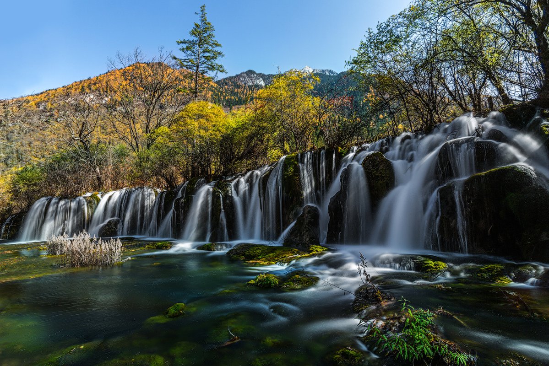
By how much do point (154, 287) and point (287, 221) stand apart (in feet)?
24.4

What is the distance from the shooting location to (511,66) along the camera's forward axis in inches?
431

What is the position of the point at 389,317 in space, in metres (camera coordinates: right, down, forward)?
(1.62, 1.89, 3.43)

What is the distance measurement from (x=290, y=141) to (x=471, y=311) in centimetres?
1599

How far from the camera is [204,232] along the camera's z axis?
14.5 meters

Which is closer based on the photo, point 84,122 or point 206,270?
point 206,270

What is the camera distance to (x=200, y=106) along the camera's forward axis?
18.5m

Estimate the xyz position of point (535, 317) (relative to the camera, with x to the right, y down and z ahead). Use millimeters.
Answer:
(3679, 1904, 3453)

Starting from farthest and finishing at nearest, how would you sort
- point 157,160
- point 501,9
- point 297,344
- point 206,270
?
point 157,160, point 501,9, point 206,270, point 297,344

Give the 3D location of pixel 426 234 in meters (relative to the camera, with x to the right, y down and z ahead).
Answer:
(4.90, 1.67, 7.88)

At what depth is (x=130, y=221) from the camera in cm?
1786

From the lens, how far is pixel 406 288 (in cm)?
491

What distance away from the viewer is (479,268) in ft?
18.1

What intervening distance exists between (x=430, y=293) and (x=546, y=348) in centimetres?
189

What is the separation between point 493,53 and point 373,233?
9746 mm

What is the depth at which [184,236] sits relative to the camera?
15156 millimetres

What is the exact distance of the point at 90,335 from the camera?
145 inches

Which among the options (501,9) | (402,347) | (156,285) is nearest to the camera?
(402,347)

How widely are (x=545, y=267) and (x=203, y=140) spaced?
17.7m

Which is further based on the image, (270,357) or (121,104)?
(121,104)

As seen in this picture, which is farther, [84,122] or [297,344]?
[84,122]

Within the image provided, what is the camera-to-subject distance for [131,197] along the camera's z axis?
18.4m

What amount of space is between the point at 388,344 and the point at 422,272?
3.84 metres
